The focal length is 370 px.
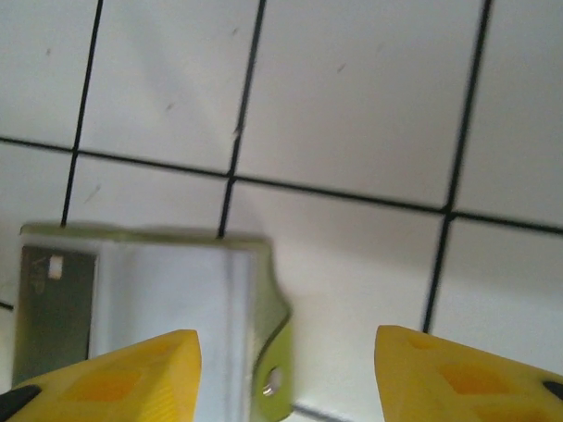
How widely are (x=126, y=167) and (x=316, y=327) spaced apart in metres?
0.130

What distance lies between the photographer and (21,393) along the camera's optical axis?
0.206 ft

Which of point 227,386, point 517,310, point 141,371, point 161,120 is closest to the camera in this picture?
point 141,371

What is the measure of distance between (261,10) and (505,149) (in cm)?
12.7

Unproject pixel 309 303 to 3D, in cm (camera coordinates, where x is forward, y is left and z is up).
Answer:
(16.7, -1.3, -4.2)

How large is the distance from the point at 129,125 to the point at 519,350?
211 mm

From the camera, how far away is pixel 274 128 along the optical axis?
174 mm

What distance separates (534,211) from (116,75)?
0.213 m

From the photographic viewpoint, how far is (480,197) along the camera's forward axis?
149 millimetres

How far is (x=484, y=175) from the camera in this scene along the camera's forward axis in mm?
149

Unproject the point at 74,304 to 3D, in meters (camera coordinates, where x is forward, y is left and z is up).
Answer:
(0.189, 0.109, -0.049)

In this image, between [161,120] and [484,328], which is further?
[161,120]

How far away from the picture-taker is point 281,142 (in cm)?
17.3

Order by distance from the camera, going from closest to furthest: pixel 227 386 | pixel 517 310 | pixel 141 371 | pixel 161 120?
pixel 141 371
pixel 517 310
pixel 227 386
pixel 161 120

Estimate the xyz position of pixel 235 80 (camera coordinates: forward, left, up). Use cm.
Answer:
(18.1, 2.3, 6.5)

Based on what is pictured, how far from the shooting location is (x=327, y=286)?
6.50 inches

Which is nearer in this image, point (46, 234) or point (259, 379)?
point (259, 379)

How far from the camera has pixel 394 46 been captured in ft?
0.525

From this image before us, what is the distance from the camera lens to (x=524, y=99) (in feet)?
0.477

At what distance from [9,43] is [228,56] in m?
0.151

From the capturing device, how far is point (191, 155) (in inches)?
7.34

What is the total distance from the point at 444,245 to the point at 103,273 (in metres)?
0.163

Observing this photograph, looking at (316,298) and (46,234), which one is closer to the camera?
(316,298)
